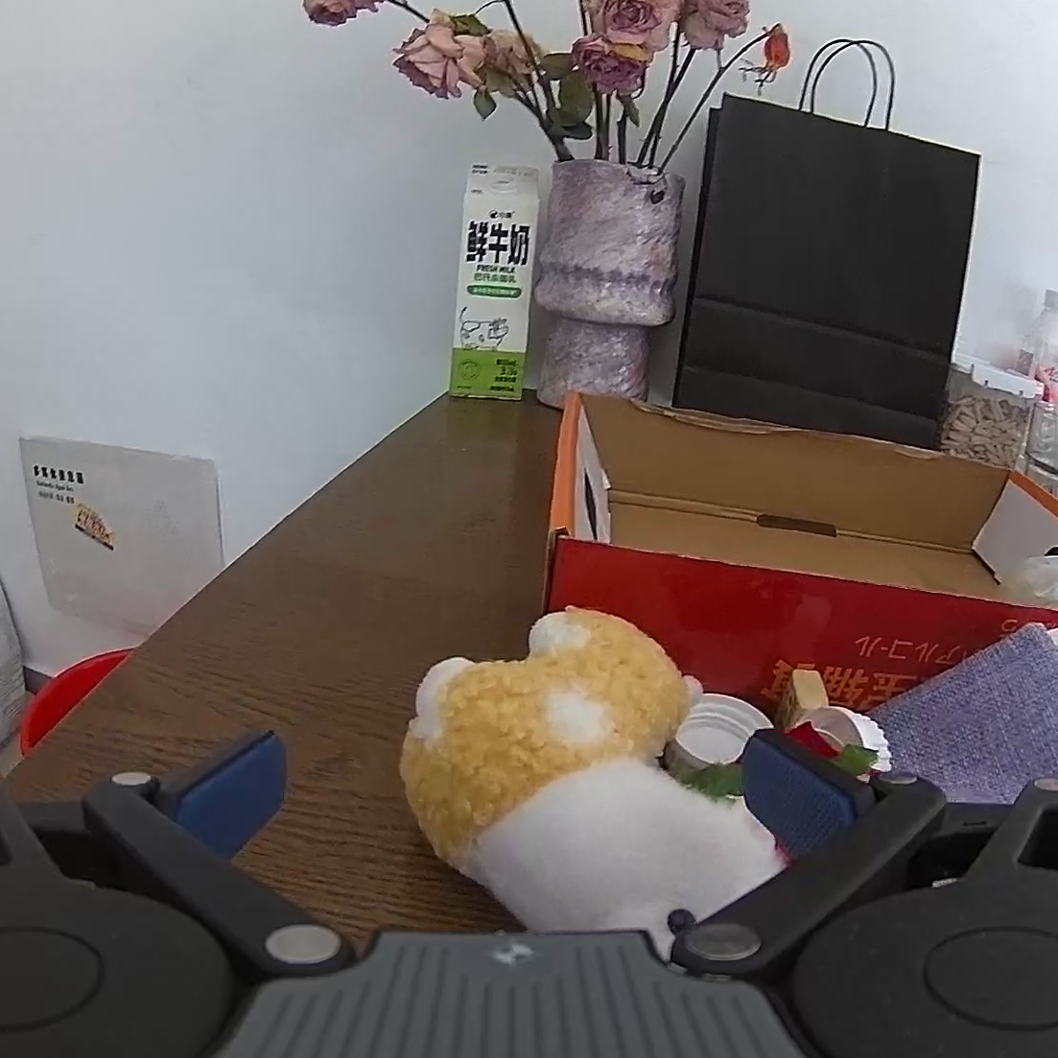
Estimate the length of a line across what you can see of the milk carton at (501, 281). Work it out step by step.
Real span ≈ 6.9 cm
Endpoints: (459, 279), (531, 284)
Span in the image = √((531 − 459)² + (284 − 279)²) = 72 px
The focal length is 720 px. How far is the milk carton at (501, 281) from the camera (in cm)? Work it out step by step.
Distance = focal length × real span ÷ span in the image = 720 × 6.9 ÷ 72 = 69.0 cm
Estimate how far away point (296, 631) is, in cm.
30.9
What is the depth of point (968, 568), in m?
0.436
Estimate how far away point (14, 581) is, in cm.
112.4
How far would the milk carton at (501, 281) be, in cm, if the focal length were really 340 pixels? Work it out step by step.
Distance = focal length × real span ÷ span in the image = 340 × 6.9 ÷ 72 = 32.6 cm
